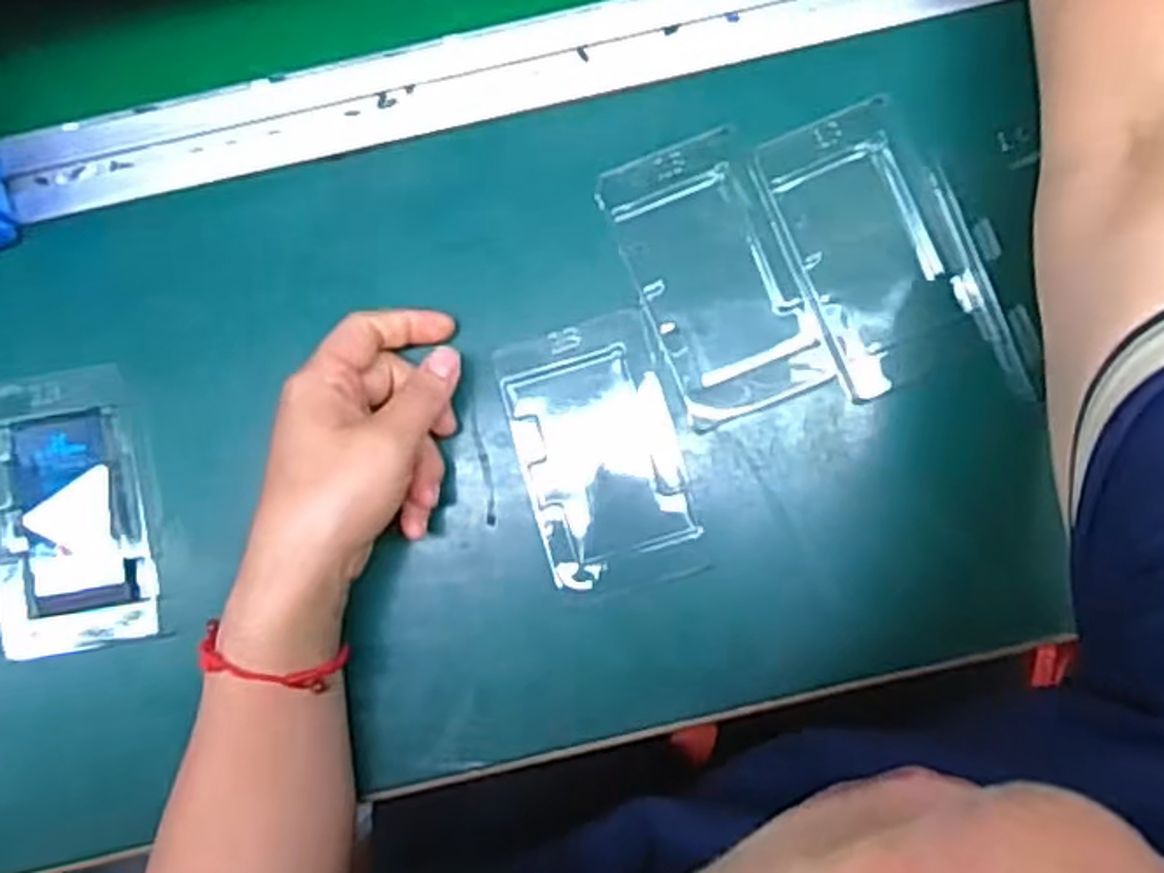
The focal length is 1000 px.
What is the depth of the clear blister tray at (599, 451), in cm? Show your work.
Opposite edges: (565, 327), (640, 582)
Physical size ~ 12.3 cm
Apparent size = sqrt((640 - 565)**2 + (582 - 327)**2) = 266 px
Depth = focal length * physical size / apparent size = 1000 * 12.3 / 266 = 46.2 cm
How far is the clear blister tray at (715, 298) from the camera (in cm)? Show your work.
Opposite edges: (662, 149), (769, 407)
Physical size ~ 13.1 cm
Apparent size = sqrt((769 - 662)**2 + (407 - 149)**2) = 279 px
Depth = focal length * physical size / apparent size = 1000 * 13.1 / 279 = 47.0 cm
